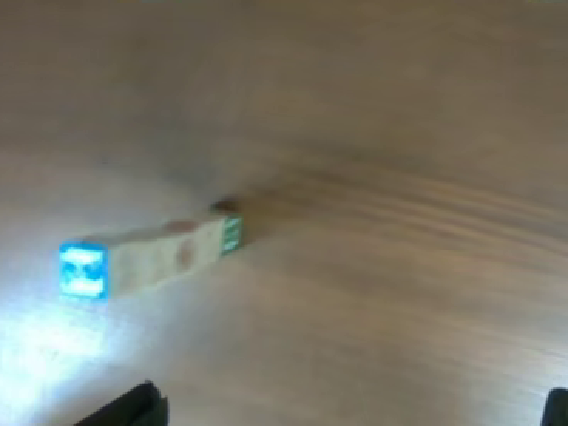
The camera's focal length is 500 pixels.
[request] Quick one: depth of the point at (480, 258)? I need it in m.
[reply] 0.343 meters
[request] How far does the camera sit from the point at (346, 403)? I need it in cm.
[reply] 39.0 centimeters
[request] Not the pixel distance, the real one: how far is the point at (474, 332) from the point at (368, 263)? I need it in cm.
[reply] 9.3 centimeters
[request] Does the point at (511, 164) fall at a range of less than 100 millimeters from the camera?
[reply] no
